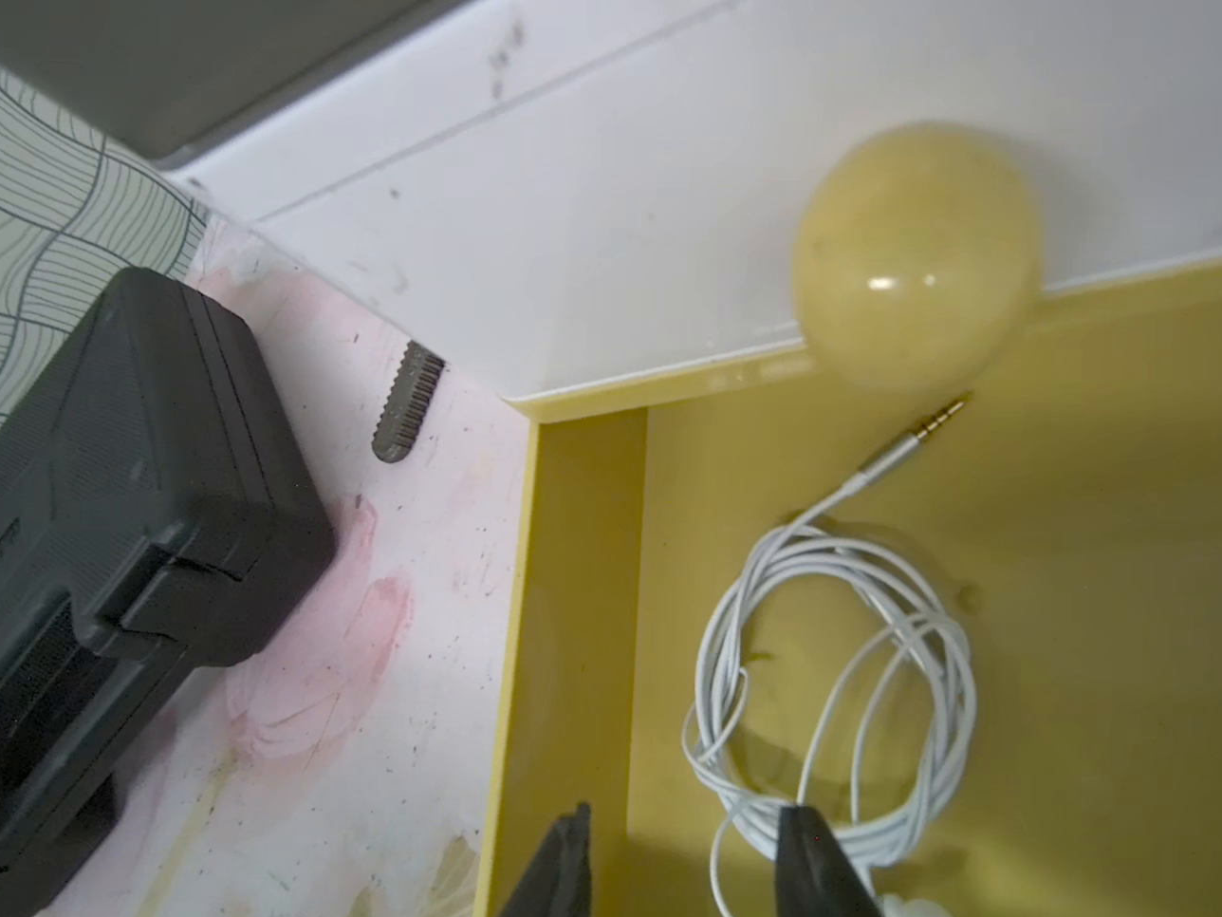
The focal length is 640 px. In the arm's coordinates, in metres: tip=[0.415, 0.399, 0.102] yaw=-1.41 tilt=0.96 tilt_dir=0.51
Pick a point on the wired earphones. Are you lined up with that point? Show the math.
Wired earphones: pixel (894, 836)
Where the gripper would land if lowered vertically: (816, 822)
Gap right in the picture ≈ 0.020 m
Gap up in the picture ≈ -0.002 m
Picture right, in the arm's axes = (cos(yaw), sin(yaw)) = (cos(-1.41), sin(-1.41)) = (0.160, -0.987)
Picture up, in the arm's axes = (-sin(yaw), cos(yaw)) = (0.987, 0.160)
Move = gap right × picture right + gap up × picture up = 0.020 × (0.160, -0.987) + (-0.002) × (0.987, 0.160) = (0.001, -0.020) m
Target = tip + move = (0.415, 0.399) + (0.001, -0.020) = (0.416, 0.379) m
Length of the move = √(0.001² + (-0.020)²) = 0.02002 m
Lined up (within 0.02 m)? 0.02002 ≥ 0.02, so no
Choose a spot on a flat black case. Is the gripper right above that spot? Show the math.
Flat black case: pixel (70, 604)
Where the gripper would land if lowered vertically: (816, 822)
Gap right in the picture ≈ -0.274 m
Gap up in the picture ≈ 0.065 m
Picture right, in the arm's axes = (cos(yaw), sin(yaw)) = (cos(-1.41), sin(-1.41)) = (0.160, -0.987)
Picture up, in the arm's axes = (-sin(yaw), cos(yaw)) = (0.987, 0.160)
Move = gap right × picture right + gap up × picture up = -0.274 × (0.160, -0.987) + 0.065 × (0.987, 0.160) = (0.020, 0.281) m
Target = tip + move = (0.415, 0.399) + (0.020, 0.281) = (0.435, 0.680) m
Length of the move = √(0.020² + 0.281²) = 0.282 m
Lined up (within 0.02 m)? 0.282 ≥ 0.02, so no
